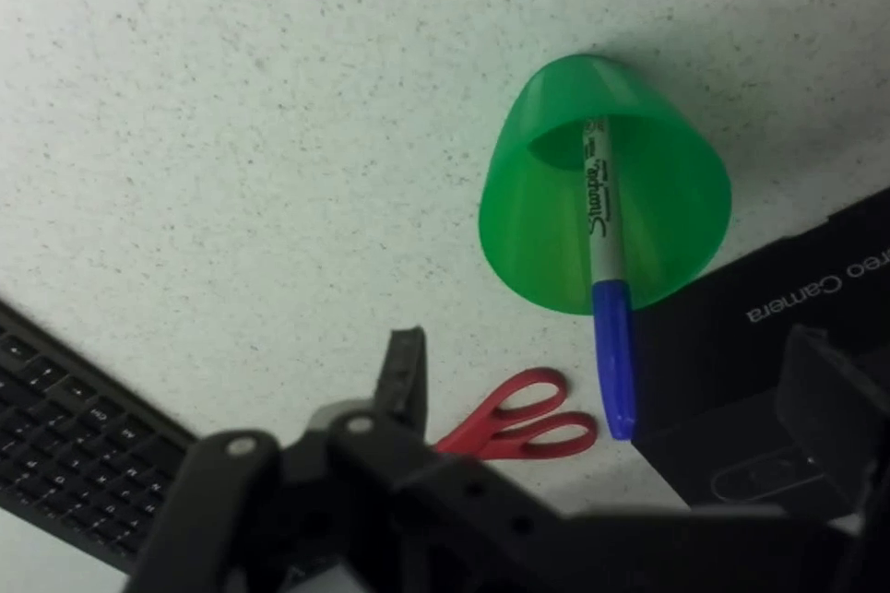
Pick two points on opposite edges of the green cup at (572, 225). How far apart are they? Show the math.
Actual size ≈ 7.7 cm
Endpoints: (516, 291), (673, 107)
Apparent size = √((673 - 516)² + (291 - 107)²) = 242 px
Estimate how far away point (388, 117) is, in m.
0.28
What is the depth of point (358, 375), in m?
0.37
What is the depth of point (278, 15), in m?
0.25
